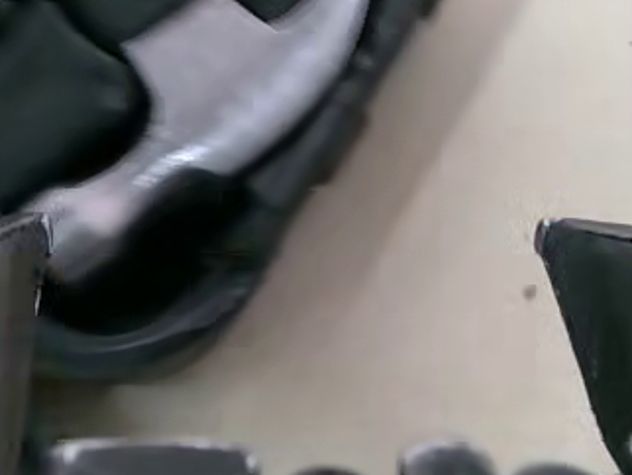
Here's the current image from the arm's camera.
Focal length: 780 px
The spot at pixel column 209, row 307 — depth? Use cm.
14.0
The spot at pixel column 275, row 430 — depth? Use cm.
15.0
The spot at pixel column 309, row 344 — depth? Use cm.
15.6
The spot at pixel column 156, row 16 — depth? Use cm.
15.6
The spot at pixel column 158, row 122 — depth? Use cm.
14.8
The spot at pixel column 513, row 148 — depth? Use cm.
16.9
